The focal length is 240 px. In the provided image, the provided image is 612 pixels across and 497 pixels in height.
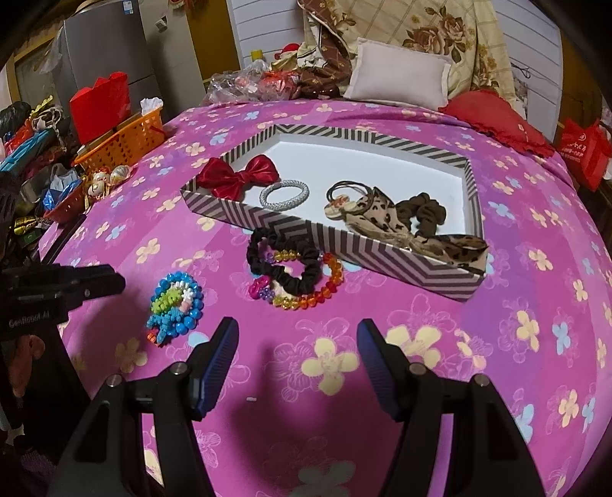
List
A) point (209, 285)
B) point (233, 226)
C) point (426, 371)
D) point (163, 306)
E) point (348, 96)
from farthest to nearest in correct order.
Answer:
point (348, 96)
point (233, 226)
point (209, 285)
point (163, 306)
point (426, 371)

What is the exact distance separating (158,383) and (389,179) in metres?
0.307

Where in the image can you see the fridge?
(103, 42)

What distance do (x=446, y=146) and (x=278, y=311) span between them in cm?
43.4

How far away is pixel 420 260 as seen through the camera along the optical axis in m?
0.149

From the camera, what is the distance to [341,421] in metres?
0.119

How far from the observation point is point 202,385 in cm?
6.8

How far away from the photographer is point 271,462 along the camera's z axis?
10.5 centimetres

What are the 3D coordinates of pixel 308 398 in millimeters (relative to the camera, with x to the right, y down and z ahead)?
(8, 88, 131)

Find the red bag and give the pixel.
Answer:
(583, 153)

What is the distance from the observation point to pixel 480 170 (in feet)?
0.926

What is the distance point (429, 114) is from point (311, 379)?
0.608 meters

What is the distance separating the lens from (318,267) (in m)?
0.185

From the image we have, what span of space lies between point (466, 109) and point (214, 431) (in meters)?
0.885

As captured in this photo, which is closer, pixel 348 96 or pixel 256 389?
pixel 256 389

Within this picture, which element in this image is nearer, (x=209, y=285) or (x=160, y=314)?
(x=160, y=314)

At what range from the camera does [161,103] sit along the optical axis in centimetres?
50.6

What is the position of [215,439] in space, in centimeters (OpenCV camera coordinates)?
(-5.3, 11.8, 11.6)

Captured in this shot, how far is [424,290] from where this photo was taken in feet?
0.553
